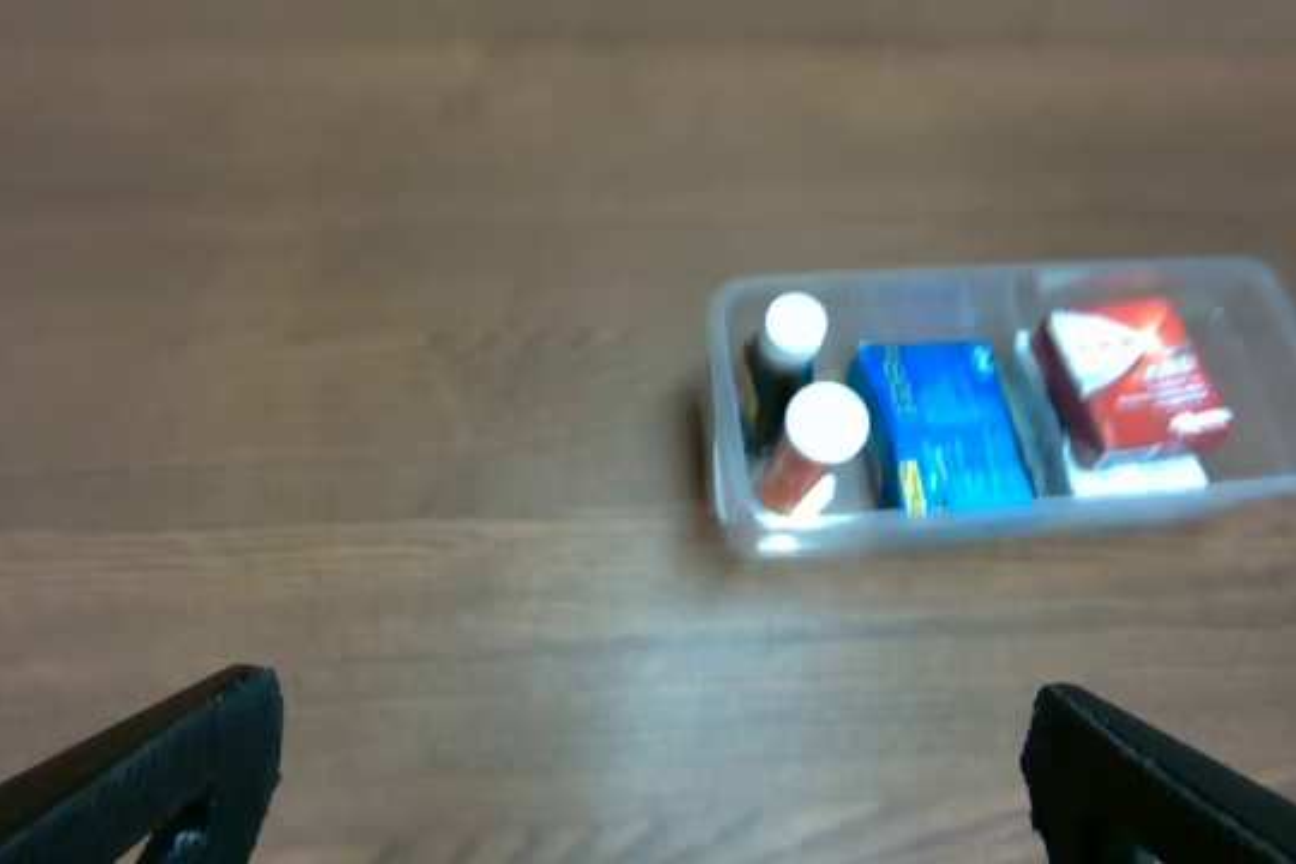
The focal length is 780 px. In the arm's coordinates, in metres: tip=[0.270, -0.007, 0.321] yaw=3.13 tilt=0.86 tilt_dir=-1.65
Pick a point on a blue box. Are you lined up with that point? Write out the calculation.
Blue box: at (944, 447)
Where the gripper would land, going straight down: (592, 751)
Error right in the picture ≈ 0.189 m
Error up in the picture ≈ 0.159 m
Picture right, in the arm's axes = (cos(yaw), sin(yaw)) = (cos(3.13), sin(3.13)) = (-1.000, 0.012)
Picture up, in the arm's axes = (-sin(yaw), cos(yaw)) = (-0.012, -1.000)
Move = error right × picture right + error up × picture up = 0.189 × (-1.000, 0.012) + 0.159 × (-0.012, -1.000) = (-0.191, -0.157) m
New position = tip + move = (0.270, -0.007) + (-0.191, -0.157) = (0.079, -0.164) m
Distance to move = √((-0.191)² + (-0.157)²) = 0.247 m
Lined up (within 0.02 m)? 0.247 ≥ 0.02, so no
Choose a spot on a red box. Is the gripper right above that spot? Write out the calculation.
Red box: at (1136, 394)
Where the gripper would land, going straight down: (592, 751)
Error right in the picture ≈ 0.284 m
Error up in the picture ≈ 0.181 m
Picture right, in the arm's axes = (cos(yaw), sin(yaw)) = (cos(3.13), sin(3.13)) = (-1.000, 0.012)
Picture up, in the arm's axes = (-sin(yaw), cos(yaw)) = (-0.012, -1.000)
Move = error right × picture right + error up × picture up = 0.284 × (-1.000, 0.012) + 0.181 × (-0.012, -1.000) = (-0.286, -0.178) m
New position = tip + move = (0.270, -0.007) + (-0.286, -0.178) = (-0.016, -0.185) m
Distance to move = √((-0.286)² + (-0.178)²) = 0.337 m
Lined up (within 0.02 m)? 0.337 ≥ 0.02, so no
